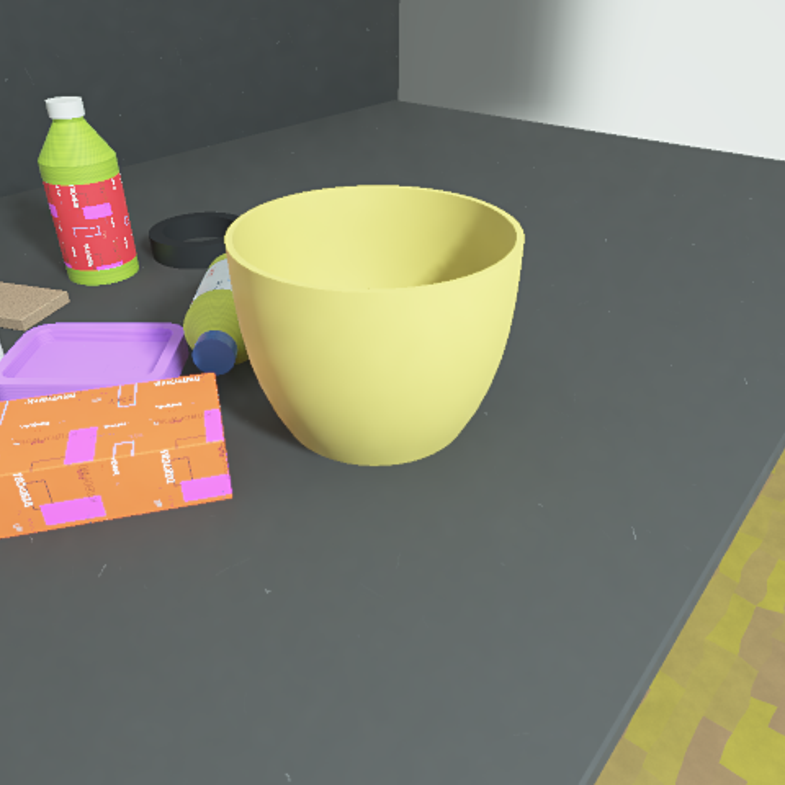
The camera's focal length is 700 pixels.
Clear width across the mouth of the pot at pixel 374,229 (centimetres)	17.0 centimeters
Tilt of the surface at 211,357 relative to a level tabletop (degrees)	90°
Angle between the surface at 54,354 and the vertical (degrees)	90°
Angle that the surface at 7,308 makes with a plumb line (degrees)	89°
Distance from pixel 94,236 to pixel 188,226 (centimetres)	13.6 centimeters
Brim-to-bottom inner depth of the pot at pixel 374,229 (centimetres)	13.0 centimeters
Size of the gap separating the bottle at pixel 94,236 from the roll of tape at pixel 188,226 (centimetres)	1.8 centimeters
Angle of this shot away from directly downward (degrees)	57°
